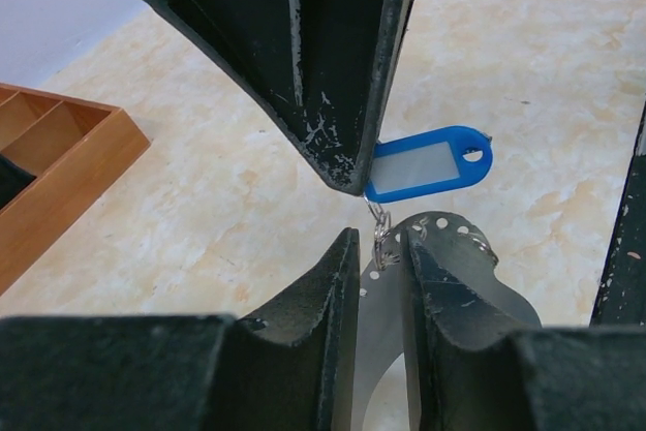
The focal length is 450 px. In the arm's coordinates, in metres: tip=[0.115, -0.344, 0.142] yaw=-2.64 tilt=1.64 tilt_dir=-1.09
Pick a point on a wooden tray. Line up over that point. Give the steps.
Wooden tray: pixel (54, 144)
Spot straight below the gripper: (379, 241)
Offset right in the picture ~ -0.351 m
Offset up in the picture ~ 0.245 m
Picture right, in the arm's axes = (cos(yaw), sin(yaw)) = (cos(-2.64), sin(-2.64)) = (-0.877, -0.481)
Picture up, in the arm's axes = (-sin(yaw), cos(yaw)) = (0.481, -0.877)
Move = offset right * picture right + offset up * picture up = -0.351 * (-0.877, -0.481) + 0.245 * (0.481, -0.877) = (0.426, -0.046) m
New position = tip + move = (0.115, -0.344) + (0.426, -0.046) = (0.541, -0.390) m
Distance to move = sqrt(0.426**2 + (-0.046)**2) = 0.428 m
Lined up before moving (within 0.02 m)? 0.428 >= 0.02, so no
